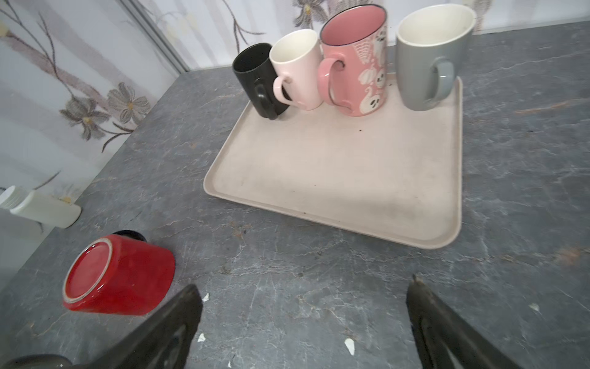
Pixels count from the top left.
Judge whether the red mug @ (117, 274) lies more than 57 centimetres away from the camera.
nope
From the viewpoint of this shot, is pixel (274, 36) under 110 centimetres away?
yep
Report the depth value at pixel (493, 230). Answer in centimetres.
21.6
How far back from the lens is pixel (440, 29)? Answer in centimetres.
26.1
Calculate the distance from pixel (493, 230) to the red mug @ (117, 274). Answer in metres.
0.423
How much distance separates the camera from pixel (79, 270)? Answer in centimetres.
25.8
